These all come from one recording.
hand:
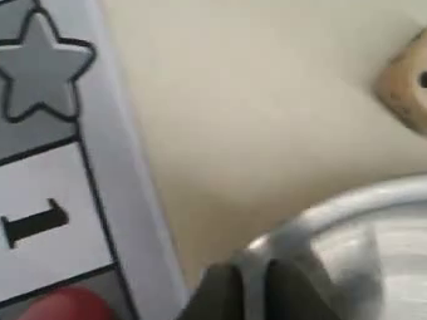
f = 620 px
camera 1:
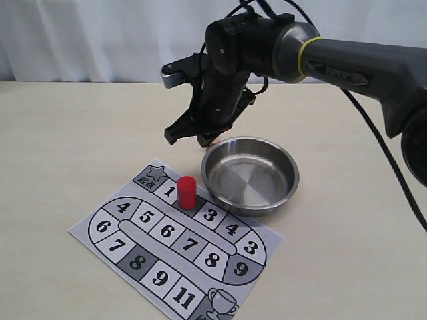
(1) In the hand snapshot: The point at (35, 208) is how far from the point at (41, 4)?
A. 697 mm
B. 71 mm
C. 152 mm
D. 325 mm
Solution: B
